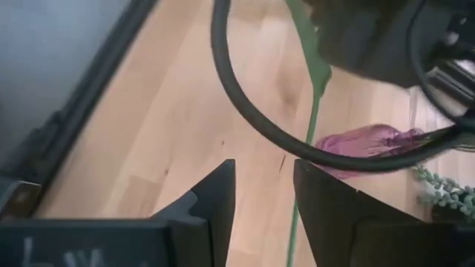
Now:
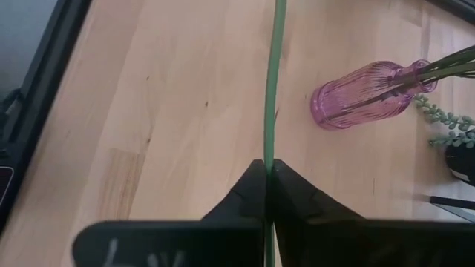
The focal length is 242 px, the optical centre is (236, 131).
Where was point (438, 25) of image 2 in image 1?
[423, 95]
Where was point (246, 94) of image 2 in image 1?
[259, 138]
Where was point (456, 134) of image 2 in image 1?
[441, 194]
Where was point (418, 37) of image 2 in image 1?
[408, 103]
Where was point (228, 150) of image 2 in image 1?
[238, 188]
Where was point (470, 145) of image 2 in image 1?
[454, 206]
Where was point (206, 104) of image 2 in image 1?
[223, 142]
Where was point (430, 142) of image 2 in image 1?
[418, 199]
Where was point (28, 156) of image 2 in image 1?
[54, 175]
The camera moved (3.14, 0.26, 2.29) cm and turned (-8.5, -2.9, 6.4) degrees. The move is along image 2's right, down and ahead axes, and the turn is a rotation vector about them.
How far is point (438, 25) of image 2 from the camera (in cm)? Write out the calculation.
Same point in image 1: (423, 95)
Lens distortion: small
With the camera's turn undone = (423, 95) rotated by (8.5, 2.9, -6.4) degrees = (444, 31)
Disparity in x = 444 - 438 = 6 px, too small to triangulate
Estimated depth ≈ 42.7 cm
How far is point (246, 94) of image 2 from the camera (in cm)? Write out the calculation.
Same point in image 1: (259, 138)
Lens distortion: small
With the camera's turn undone = (259, 138) rotated by (8.5, 2.9, -6.4) degrees = (270, 99)
Disparity in x = 270 - 246 = 24 px
Pixels from centre = 270 - 236 = 34 px
Depth = (focal length * move right - pixels from centre * move ahead) / disparity = (242 * 3.14 - 34 * 2.29) / 24 = (759.88 - 77.86) / 24 = 682.02 / 24 = 28.4 cm
